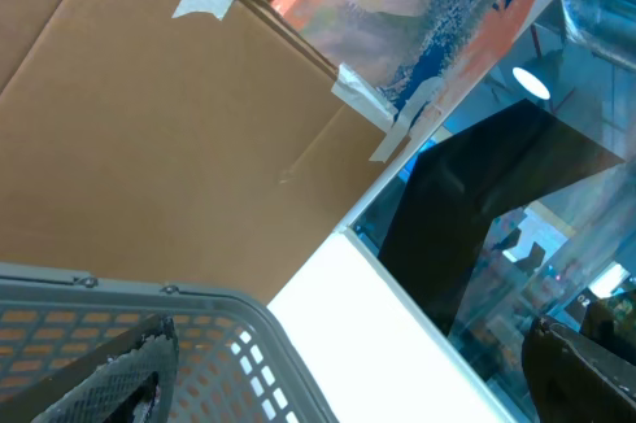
- Which way is the grey basket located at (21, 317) from the fingertips, left or right, and how far?
- Left 12.0 in
- How far ahead of the fingertips, along the gripper's axis, is the grey basket?
- 8.9 in
